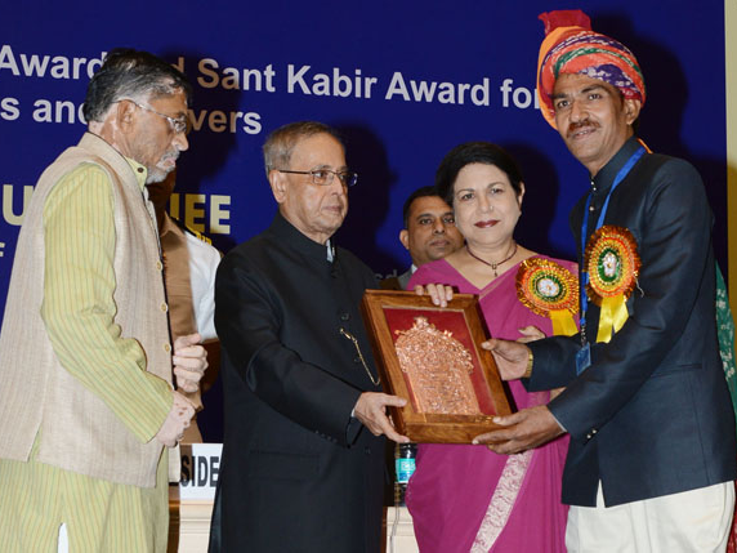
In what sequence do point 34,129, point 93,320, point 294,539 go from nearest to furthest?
1. point 93,320
2. point 294,539
3. point 34,129

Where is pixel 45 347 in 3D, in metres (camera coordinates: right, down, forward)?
(-0.76, 0.17, 2.48)

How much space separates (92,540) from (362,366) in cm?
103

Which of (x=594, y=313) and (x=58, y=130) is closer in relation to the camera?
(x=594, y=313)

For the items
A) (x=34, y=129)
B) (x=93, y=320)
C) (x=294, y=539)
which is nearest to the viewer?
(x=93, y=320)

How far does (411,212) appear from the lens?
5465mm

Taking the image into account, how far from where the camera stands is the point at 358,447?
122 inches

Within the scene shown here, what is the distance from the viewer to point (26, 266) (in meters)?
2.55

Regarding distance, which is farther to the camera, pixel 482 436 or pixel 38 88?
pixel 38 88

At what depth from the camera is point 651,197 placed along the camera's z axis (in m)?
2.67

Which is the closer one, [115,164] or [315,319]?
[115,164]

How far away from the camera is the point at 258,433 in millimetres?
3054

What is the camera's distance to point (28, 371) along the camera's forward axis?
2481 millimetres

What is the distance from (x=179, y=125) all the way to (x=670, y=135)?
4388 millimetres

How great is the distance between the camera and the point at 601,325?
2786 millimetres

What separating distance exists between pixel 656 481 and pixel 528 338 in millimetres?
889

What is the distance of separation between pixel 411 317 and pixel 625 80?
0.90m

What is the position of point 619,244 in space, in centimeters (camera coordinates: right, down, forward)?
(64, -8, 270)

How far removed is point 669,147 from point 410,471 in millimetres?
3480

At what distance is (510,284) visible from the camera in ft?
11.4

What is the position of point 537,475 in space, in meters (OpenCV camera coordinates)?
(0.53, 0.62, 3.31)

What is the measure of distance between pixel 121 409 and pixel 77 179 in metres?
0.55

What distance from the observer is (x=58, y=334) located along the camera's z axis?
2.41m
